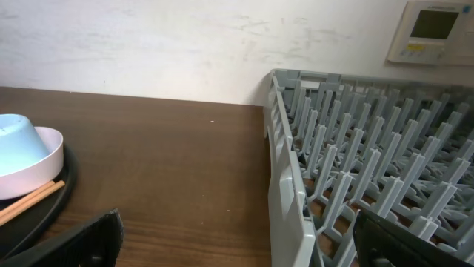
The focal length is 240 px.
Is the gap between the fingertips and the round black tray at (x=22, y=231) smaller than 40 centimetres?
Yep.
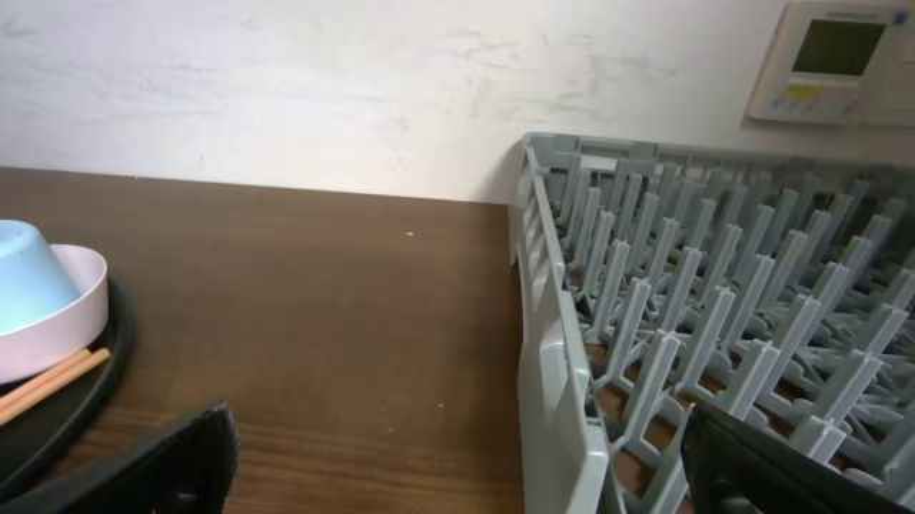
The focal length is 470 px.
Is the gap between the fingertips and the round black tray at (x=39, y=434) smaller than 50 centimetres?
Yep.
